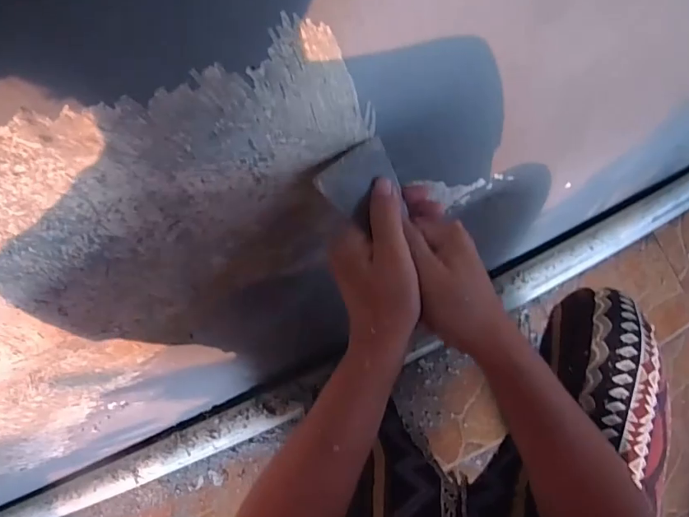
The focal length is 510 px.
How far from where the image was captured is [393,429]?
2.005 ft

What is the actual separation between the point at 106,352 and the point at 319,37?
36.2 cm

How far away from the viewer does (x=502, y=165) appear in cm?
50.5

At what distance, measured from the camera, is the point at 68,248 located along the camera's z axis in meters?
0.30

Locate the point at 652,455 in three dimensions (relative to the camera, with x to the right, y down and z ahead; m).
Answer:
(0.296, 0.161, 0.379)

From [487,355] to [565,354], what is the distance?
0.12 meters

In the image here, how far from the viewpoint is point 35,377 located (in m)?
0.42

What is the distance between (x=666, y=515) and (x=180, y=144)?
3.070ft

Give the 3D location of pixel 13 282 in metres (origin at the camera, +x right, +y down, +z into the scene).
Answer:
(-0.222, 0.010, 0.291)

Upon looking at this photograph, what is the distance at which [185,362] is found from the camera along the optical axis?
0.58 metres

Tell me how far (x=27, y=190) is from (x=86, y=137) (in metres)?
0.05

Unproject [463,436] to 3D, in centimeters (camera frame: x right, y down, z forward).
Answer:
(20.7, 28.4, 79.0)

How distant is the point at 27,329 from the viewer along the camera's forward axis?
0.35 m

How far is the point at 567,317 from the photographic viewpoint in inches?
17.13

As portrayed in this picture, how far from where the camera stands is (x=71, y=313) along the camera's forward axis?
0.36 metres

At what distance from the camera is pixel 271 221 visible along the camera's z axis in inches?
15.99
